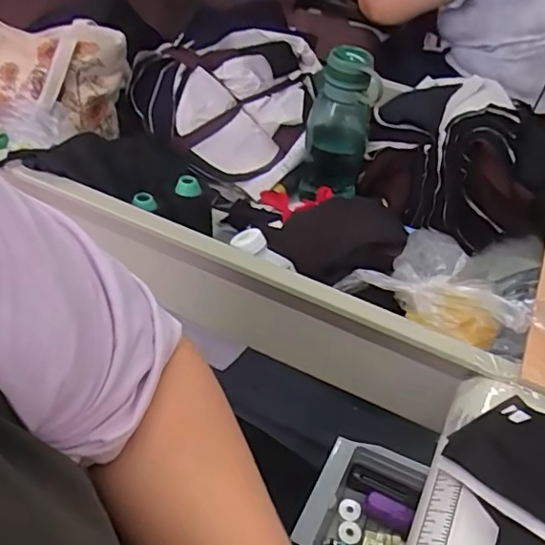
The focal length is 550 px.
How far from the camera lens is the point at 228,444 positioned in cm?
35.0

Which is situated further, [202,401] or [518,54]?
[518,54]

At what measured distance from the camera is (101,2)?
38.29 inches

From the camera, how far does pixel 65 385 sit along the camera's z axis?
0.253m

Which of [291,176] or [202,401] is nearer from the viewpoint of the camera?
[202,401]

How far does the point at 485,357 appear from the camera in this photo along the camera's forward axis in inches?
21.27

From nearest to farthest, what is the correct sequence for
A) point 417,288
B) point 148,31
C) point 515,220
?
point 417,288 → point 515,220 → point 148,31

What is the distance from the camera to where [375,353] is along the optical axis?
619mm

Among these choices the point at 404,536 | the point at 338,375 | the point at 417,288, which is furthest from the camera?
the point at 338,375

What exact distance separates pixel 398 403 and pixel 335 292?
0.167 m

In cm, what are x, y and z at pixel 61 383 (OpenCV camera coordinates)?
(-9.3, 4.9, 25.1)

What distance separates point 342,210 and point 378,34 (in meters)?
0.631

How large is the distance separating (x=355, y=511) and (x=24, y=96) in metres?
0.663

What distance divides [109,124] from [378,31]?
2.172 feet

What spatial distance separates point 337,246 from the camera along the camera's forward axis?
27.63 inches

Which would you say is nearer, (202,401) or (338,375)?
(202,401)

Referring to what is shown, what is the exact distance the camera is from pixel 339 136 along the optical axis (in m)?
0.862

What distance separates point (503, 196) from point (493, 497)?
52.2 cm

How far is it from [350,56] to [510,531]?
23.40 inches

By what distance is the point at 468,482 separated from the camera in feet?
1.423

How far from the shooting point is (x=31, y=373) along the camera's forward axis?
24.1 cm

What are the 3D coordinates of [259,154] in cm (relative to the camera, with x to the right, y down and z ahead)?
(-2.1, -19.2, 91.3)

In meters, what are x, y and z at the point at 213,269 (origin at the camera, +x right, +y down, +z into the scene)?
(-0.069, -0.003, 0.656)
